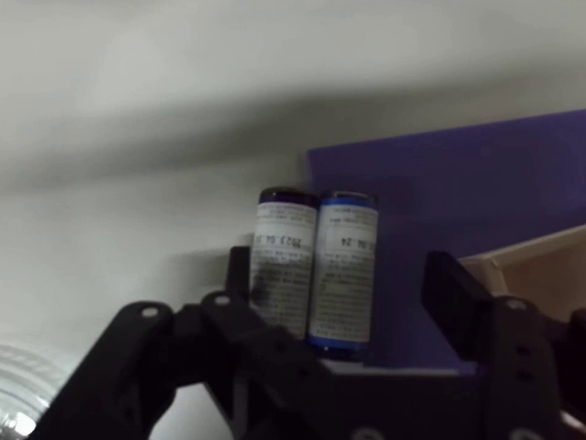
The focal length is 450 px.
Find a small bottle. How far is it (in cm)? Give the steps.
Position in the image: (339, 321)
Edges: (336, 358), (352, 192)
Size in the image = sqrt((352 - 336)**2 + (358 - 192)**2) = 167 px
Physical size ~ 6.1 cm
Depth = focal length * physical size / size in the image = 450 * 6.1 / 167 = 16.4 cm
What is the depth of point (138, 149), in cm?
18.8
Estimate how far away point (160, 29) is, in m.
0.197
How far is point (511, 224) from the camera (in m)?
0.201
